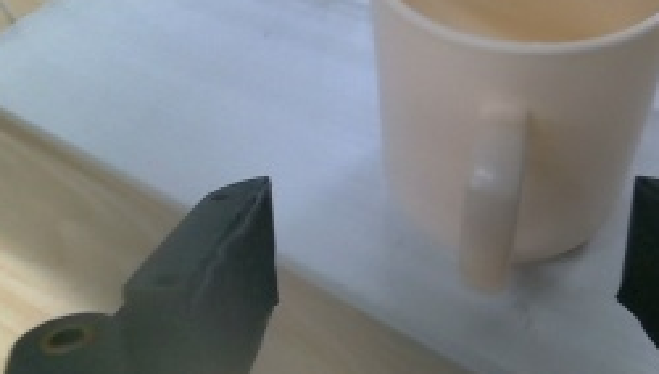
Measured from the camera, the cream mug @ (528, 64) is 0.12 metres away.
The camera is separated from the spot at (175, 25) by 0.30 metres.
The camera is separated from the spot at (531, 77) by 0.12 metres.
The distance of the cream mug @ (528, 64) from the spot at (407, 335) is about 0.11 metres.
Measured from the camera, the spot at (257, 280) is 0.09 metres away.
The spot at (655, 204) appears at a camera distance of 0.09 metres.
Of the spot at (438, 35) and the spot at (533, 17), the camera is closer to the spot at (438, 35).
